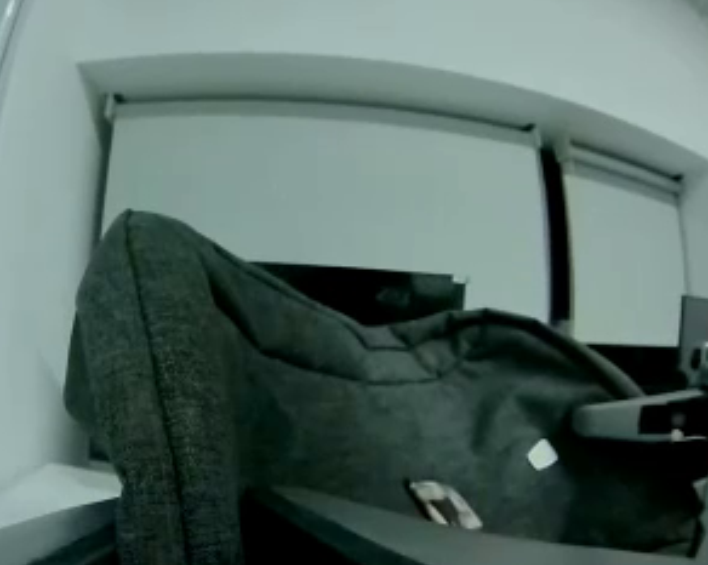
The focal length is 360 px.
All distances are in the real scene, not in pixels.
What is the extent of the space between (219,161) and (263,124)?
16.1cm

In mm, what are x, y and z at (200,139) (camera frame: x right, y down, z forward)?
(-392, -402, 906)

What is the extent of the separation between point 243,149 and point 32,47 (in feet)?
1.888

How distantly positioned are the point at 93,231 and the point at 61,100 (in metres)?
0.371

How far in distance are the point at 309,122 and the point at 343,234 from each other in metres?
0.327

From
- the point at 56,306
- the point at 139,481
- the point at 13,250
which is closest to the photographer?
the point at 139,481

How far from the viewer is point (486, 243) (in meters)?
1.082

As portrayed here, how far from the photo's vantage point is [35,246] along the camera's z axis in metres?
0.570

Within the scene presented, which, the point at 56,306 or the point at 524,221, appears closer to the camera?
the point at 56,306

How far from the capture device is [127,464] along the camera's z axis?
2.56 inches

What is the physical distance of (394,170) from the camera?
103.5 cm

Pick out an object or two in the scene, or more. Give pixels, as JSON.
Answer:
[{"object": "grey fabric", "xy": [175, 493]}]

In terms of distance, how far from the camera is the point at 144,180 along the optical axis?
851mm

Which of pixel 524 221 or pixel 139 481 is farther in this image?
pixel 524 221

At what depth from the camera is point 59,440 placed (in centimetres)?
64.4

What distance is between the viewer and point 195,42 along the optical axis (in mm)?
770

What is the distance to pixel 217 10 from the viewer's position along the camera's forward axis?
79.4 cm

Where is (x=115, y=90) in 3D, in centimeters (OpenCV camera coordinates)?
(-62.2, -57.1, 82.2)
